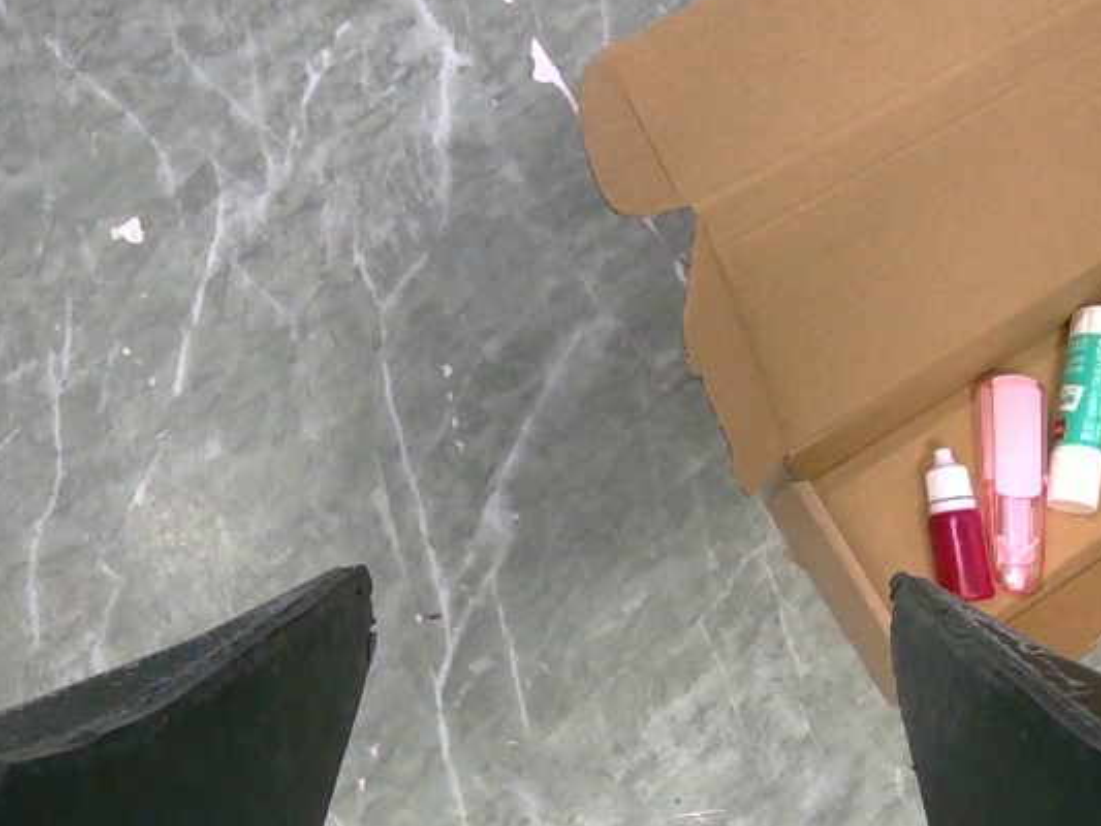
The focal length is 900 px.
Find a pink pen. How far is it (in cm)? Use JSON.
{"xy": [1011, 395], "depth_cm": 34.8}
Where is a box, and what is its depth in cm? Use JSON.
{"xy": [938, 147], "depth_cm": 28.0}
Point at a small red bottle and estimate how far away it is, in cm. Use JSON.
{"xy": [955, 521], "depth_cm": 33.3}
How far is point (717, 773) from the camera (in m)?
0.33
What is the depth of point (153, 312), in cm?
34.2
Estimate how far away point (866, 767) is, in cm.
33.7
